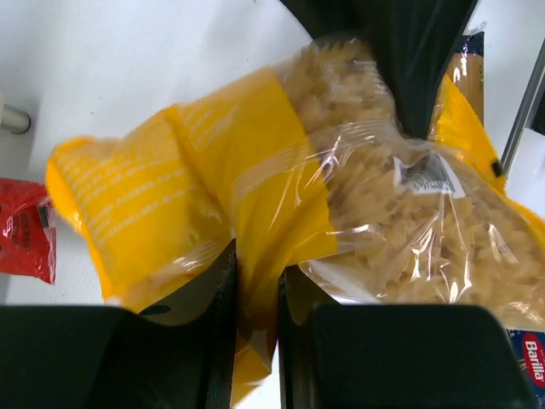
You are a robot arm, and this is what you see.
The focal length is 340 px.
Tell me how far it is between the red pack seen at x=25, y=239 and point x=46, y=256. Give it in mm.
20 mm
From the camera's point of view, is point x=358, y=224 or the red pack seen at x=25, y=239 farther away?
the red pack seen at x=25, y=239
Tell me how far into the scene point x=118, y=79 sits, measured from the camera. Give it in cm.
35.4 cm
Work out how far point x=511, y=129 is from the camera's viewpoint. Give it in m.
0.403 m
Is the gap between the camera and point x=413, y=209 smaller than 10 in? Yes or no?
yes
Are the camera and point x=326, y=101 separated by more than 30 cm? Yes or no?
no
